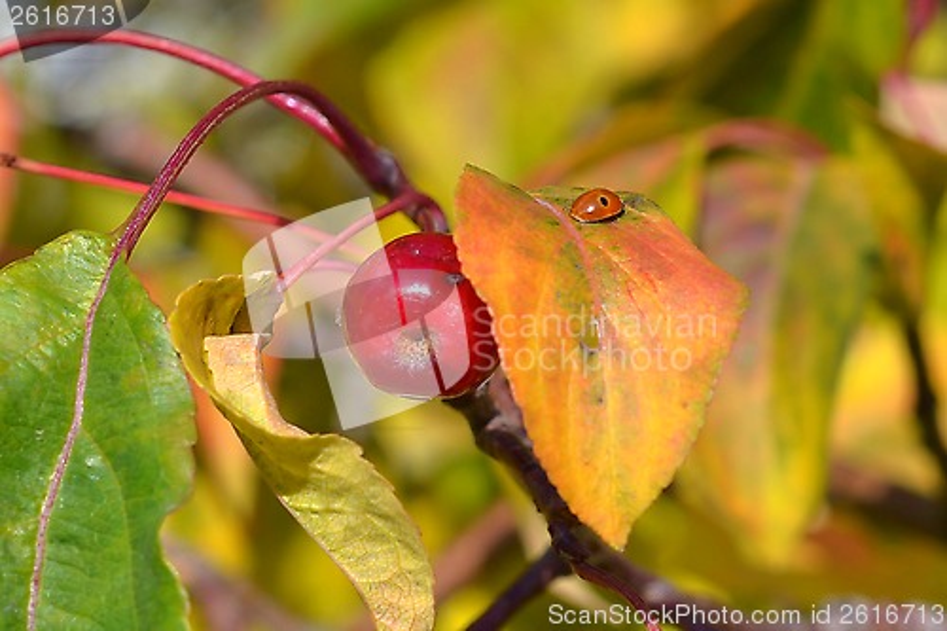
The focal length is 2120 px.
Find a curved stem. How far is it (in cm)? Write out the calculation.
Location: (343, 239)
Opposite edges: (279, 283), (410, 194)
Size in pixels = √((410 - 279)² + (283 - 194)²) = 158 px
Actual size ≈ 1.4 cm
Depth = focal length × actual size / size in pixels = 2120 × 1.4 / 158 = 18.8 cm
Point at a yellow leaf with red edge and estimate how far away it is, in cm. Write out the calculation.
Location: (599, 338)
Opposite edges: (542, 190), (660, 489)
Size in pixels = √((660 - 542)² + (489 - 190)²) = 321 px
Actual size ≈ 2.5 cm
Depth = focal length × actual size / size in pixels = 2120 × 2.5 / 321 = 16.5 cm
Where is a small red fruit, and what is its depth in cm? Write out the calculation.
Location: (417, 321)
Opposite edges: (381, 249), (455, 395)
Size in pixels = √((455 - 381)² + (395 - 249)²) = 164 px
Actual size ≈ 1.4 cm
Depth = focal length × actual size / size in pixels = 2120 × 1.4 / 164 = 18.1 cm
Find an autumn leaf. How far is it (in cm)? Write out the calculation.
Location: (781, 343)
Opposite edges: (754, 559), (800, 162)
Size in pixels = √((800 - 754)² + (559 - 162)²) = 400 px
Actual size ≈ 5.2 cm
Depth = focal length × actual size / size in pixels = 2120 × 5.2 / 400 = 27.6 cm
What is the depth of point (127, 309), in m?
0.171
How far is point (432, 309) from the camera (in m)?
0.180
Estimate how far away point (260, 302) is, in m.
0.180
